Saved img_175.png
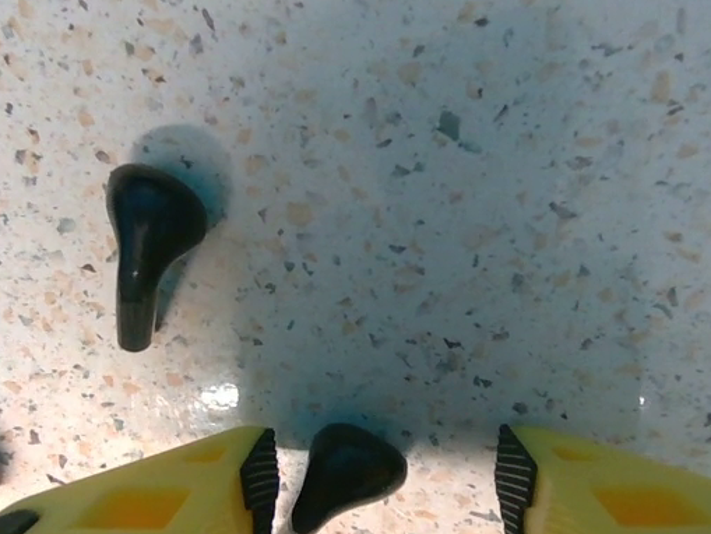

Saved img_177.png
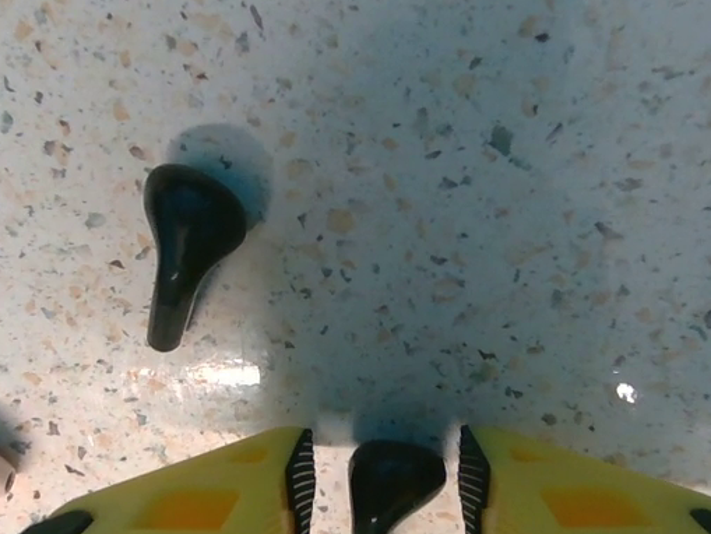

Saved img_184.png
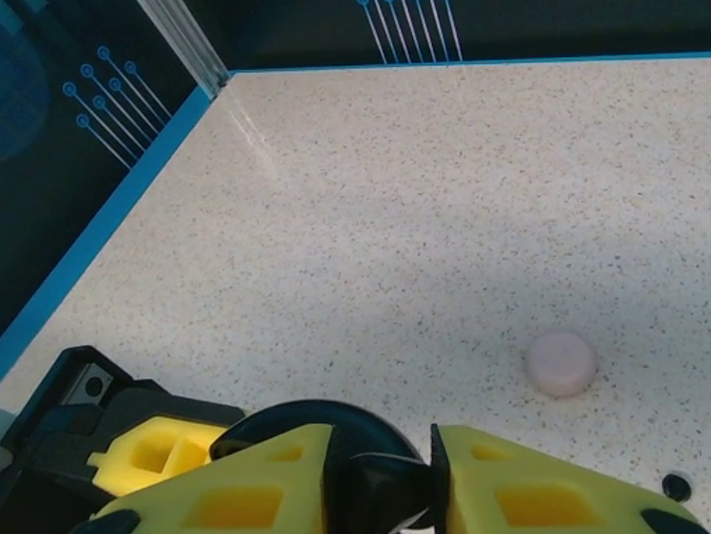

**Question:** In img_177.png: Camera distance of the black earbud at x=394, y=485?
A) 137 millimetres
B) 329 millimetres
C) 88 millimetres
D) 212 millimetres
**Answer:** C)

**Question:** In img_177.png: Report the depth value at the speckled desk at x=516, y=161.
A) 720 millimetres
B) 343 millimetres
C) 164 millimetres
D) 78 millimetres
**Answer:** D)

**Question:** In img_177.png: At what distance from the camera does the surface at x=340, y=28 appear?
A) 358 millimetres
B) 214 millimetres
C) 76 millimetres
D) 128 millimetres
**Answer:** C)

